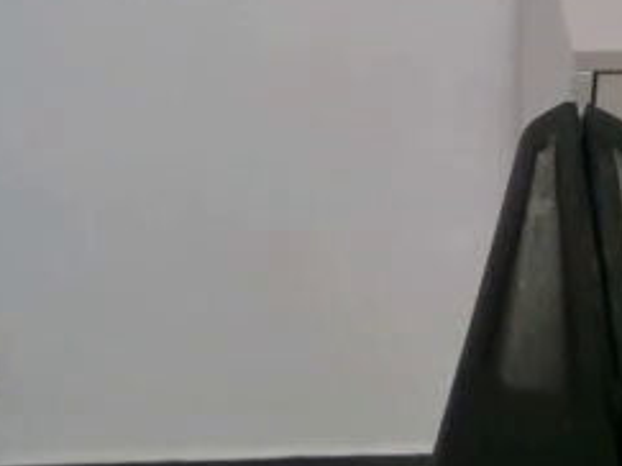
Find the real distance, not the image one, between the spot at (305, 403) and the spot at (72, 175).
Roughly 284 millimetres.
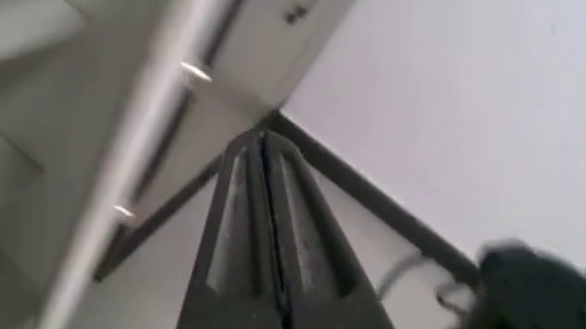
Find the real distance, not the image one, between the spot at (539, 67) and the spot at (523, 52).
Roughly 36 millimetres.
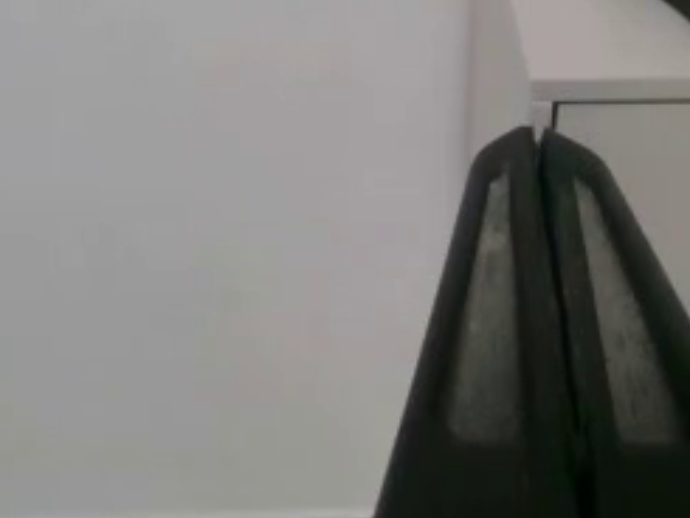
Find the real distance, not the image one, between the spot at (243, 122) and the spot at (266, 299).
Roughly 141 millimetres.
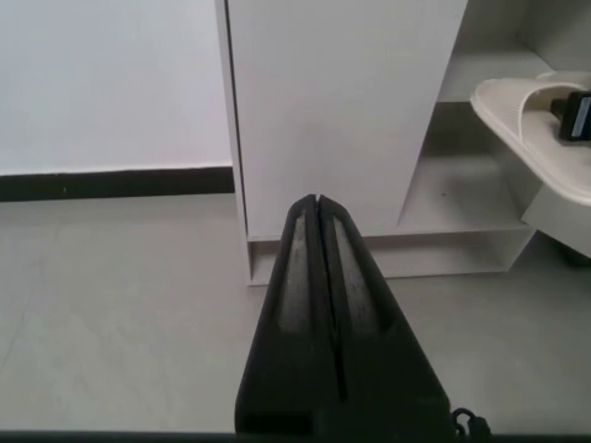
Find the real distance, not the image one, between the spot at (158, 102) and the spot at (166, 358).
Roughly 373 millimetres.
